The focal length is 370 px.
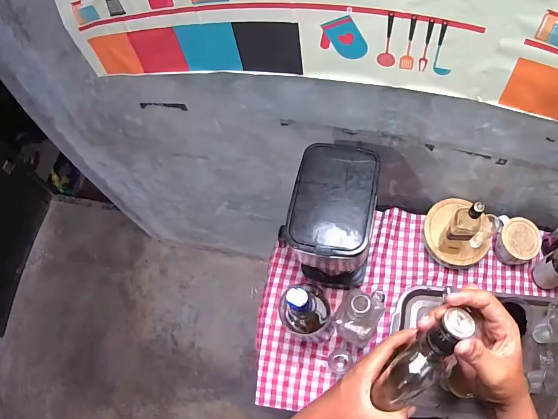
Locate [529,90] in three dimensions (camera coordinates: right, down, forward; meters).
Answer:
(0.357, -0.190, 0.440)

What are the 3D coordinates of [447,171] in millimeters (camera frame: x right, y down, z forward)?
(339, -83, 698)

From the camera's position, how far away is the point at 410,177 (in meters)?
0.747

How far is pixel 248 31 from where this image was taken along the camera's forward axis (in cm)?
52.0

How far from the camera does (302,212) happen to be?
0.592m

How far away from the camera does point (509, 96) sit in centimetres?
46.7

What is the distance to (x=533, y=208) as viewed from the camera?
27.79 inches

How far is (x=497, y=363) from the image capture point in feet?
0.864

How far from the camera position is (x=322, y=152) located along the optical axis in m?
0.627

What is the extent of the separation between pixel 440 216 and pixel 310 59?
453 millimetres

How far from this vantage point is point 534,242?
66.3 cm

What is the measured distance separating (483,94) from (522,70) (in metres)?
0.079

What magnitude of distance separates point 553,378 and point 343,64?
2.534ft

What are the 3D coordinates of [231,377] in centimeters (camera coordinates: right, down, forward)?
(-21.5, 62.9, 132.3)

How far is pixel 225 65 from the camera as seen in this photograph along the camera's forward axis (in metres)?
0.595
